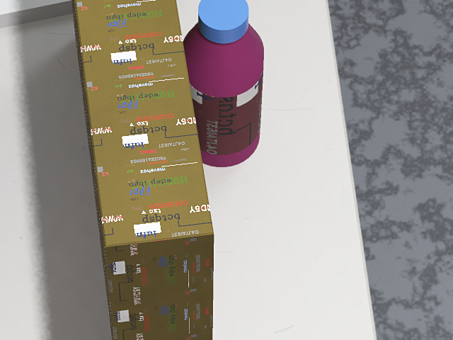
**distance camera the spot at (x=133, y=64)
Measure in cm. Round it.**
Around 93cm.

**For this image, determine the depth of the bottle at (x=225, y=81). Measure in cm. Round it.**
Around 104cm.

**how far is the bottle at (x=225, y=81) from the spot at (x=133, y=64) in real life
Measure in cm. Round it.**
Around 12cm.

